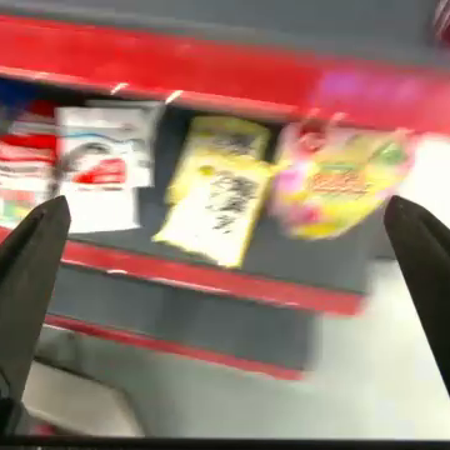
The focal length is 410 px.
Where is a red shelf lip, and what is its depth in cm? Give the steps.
Position in the image: (268, 81)
Opposite edges: (189, 103), (197, 40)
Size in pixels = √((197 − 189)² + (103 − 40)²) = 64 px
Actual size ≈ 4.2 cm
Distance = focal length × actual size / size in pixels = 410 × 4.2 / 64 = 26.9 cm
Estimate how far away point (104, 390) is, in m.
0.899
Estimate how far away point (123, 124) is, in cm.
70.0
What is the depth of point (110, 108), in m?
0.707
